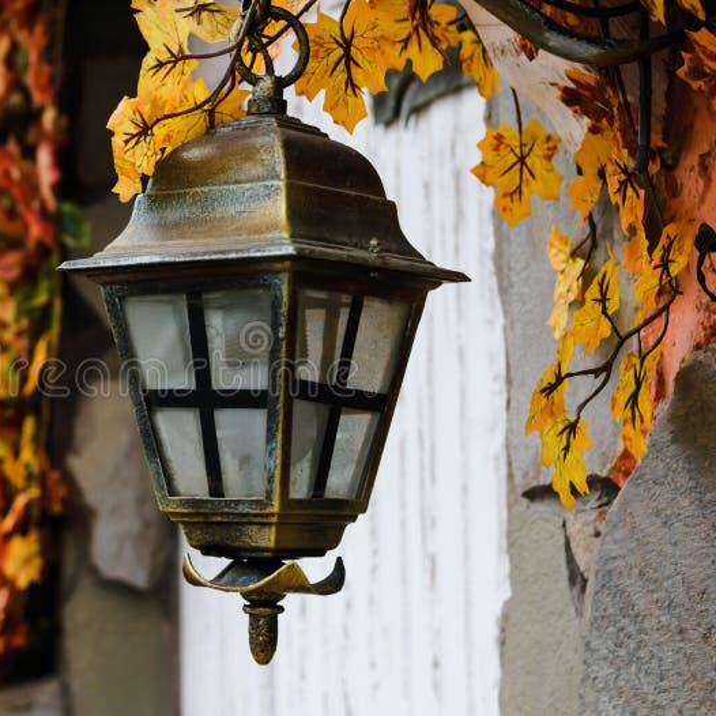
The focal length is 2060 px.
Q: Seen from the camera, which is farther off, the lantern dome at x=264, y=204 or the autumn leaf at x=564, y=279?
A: autumn leaf
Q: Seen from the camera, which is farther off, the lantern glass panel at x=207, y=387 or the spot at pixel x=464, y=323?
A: spot at pixel x=464, y=323
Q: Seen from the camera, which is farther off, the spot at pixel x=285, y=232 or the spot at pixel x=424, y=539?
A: spot at pixel x=424, y=539
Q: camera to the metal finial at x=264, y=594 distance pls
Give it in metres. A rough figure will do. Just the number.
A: 1.2
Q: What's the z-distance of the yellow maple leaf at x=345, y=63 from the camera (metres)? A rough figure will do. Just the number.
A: 1.3
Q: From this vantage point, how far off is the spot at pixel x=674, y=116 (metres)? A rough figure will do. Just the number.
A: 1.2
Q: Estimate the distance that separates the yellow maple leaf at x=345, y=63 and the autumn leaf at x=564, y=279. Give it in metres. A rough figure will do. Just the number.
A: 0.2
